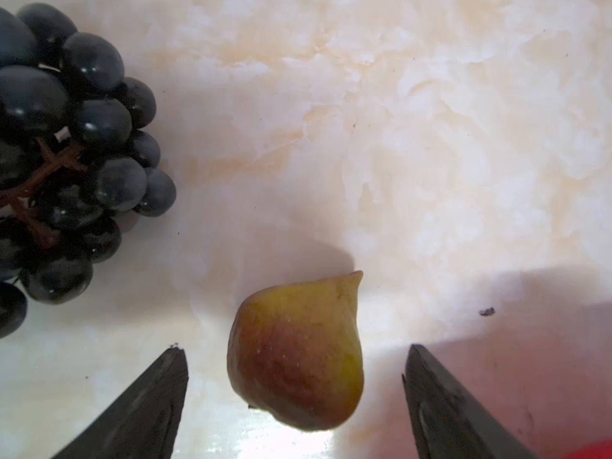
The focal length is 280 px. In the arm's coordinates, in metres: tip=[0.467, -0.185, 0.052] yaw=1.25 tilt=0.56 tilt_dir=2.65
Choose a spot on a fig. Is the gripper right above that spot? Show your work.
Fig: at (300, 311)
Spot straight below the gripper: (291, 364)
Offset right in the image: about 0.003 m
Offset up in the image: about 0.017 m
Image right, in the arm's axes = (cos(yaw), sin(yaw)) = (cos(1.25), sin(1.25)) = (0.315, 0.949)
Image up, in the arm's axes = (-sin(yaw), cos(yaw)) = (-0.949, 0.315)
Move = offset right * image right + offset up * image up = 0.003 * (0.315, 0.949) + 0.017 * (-0.949, 0.315) = (-0.015, 0.008) m
Goal = tip + move = (0.467, -0.185) + (-0.015, 0.008) = (0.452, -0.177) m
Length of the move = sqrt((-0.015)^2 + 0.008^2) = 0.017 m
Lined up (within 0.02 m)? 0.017 < 0.02, so yes
